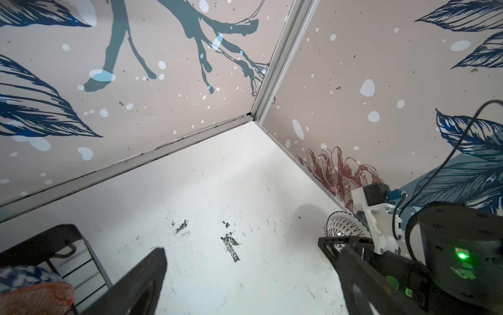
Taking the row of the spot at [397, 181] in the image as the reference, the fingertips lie below it.
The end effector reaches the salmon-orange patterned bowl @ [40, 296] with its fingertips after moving 22.3cm to the left, 12.5cm down and 4.7cm forward.
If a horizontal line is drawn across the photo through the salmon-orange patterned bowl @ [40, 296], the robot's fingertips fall above it.
